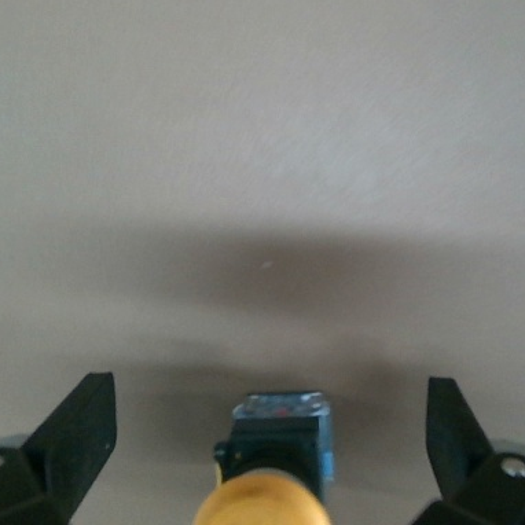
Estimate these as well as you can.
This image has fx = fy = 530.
<question>gripper to the yellow button seen at column 264, row 503 move?? left right up down fwd back
Answer in millimetres. Leave out the unit. Use signs: + is left and down and forward.</question>
<answer>(2, 23, -20)</answer>
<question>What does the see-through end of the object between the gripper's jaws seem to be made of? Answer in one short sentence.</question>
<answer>It seems to be made of clear plastic.</answer>
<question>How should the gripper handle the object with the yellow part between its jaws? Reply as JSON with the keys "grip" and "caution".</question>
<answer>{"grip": "close the jaws gently on both sides of the body", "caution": "avoid squeezing hard, as the small parts could crack"}</answer>
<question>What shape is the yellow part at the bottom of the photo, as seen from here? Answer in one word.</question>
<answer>Round</answer>
